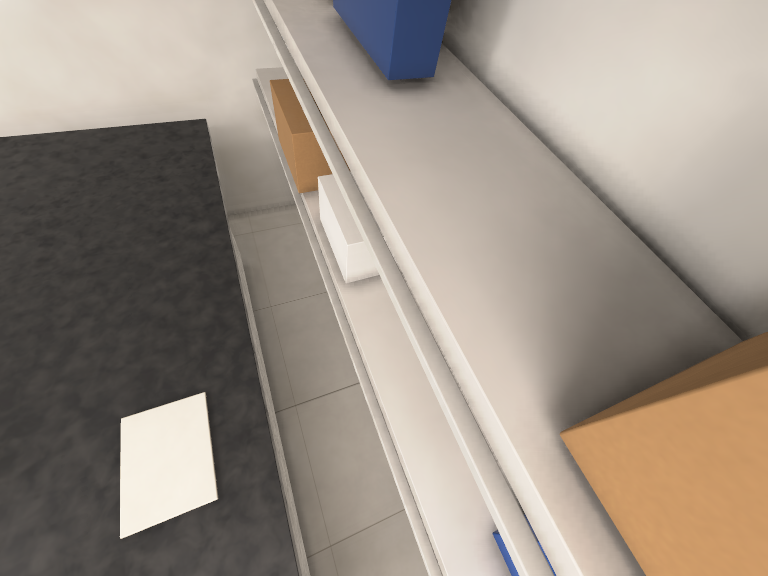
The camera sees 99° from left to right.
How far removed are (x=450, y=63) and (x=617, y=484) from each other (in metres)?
0.651

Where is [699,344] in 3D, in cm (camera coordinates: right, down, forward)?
(30.3, 5.4, 31.6)

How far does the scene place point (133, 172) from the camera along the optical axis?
1.196 m

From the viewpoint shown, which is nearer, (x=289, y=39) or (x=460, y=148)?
(x=460, y=148)

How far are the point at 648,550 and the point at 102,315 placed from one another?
1.156 metres

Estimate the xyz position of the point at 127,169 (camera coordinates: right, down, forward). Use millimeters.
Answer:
(-935, -432, 1200)

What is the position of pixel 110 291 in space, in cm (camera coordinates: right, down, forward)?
(-77.5, 1.0, 93.3)

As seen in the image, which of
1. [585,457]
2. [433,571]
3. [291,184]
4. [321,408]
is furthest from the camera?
[321,408]

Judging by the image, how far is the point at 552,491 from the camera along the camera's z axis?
231 mm

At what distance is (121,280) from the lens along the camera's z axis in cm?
95.5

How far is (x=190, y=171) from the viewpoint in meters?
1.233

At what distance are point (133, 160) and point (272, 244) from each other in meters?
0.991

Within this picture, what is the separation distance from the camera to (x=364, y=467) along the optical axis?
1.535m

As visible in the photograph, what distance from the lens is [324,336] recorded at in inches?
73.58

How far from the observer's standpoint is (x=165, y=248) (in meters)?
1.033

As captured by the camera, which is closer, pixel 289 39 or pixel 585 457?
pixel 585 457

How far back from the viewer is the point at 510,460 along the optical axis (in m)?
0.251

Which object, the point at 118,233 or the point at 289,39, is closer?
the point at 289,39

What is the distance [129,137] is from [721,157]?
1714 millimetres

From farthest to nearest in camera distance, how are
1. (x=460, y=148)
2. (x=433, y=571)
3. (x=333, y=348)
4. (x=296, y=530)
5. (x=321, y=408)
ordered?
(x=333, y=348), (x=321, y=408), (x=296, y=530), (x=433, y=571), (x=460, y=148)

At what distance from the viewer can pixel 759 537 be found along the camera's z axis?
0.454ft

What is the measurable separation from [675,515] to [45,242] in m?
1.456

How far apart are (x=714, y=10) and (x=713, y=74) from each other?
0.053 m
